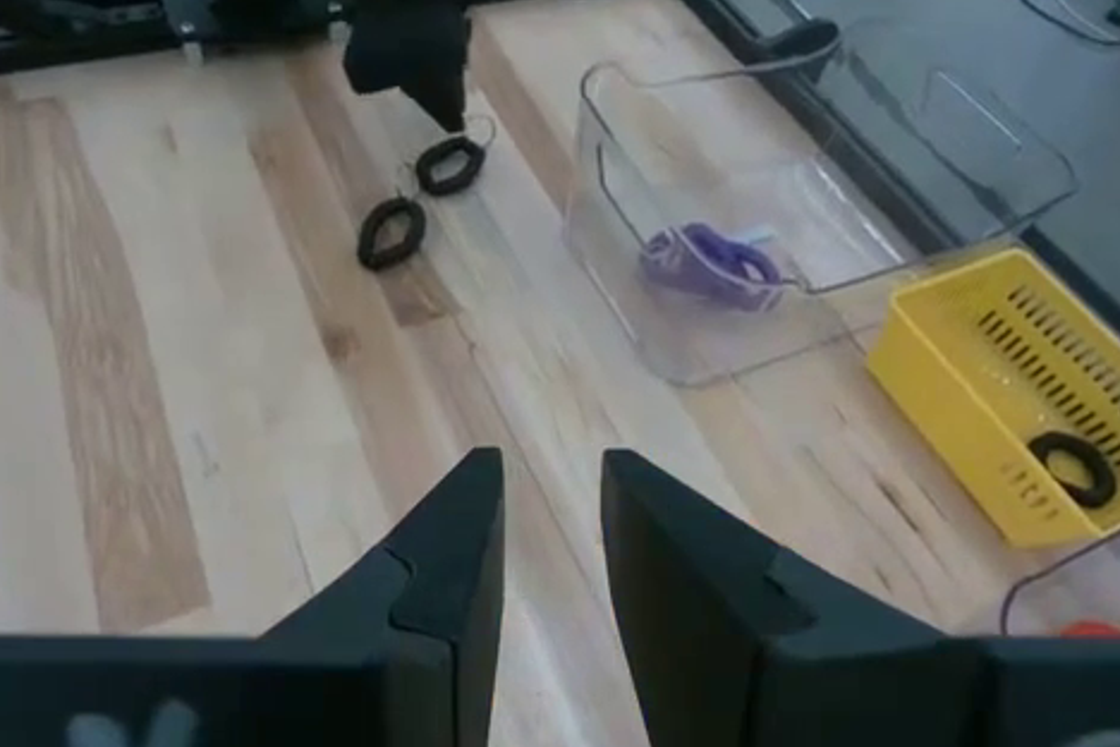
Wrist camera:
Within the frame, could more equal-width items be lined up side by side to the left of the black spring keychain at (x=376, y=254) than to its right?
no
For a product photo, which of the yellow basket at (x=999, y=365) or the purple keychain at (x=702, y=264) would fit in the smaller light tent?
the purple keychain
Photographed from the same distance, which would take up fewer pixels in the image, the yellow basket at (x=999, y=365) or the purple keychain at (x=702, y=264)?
the purple keychain
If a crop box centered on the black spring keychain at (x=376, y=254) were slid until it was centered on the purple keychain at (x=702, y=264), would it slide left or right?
right
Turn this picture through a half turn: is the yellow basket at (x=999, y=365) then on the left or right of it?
left
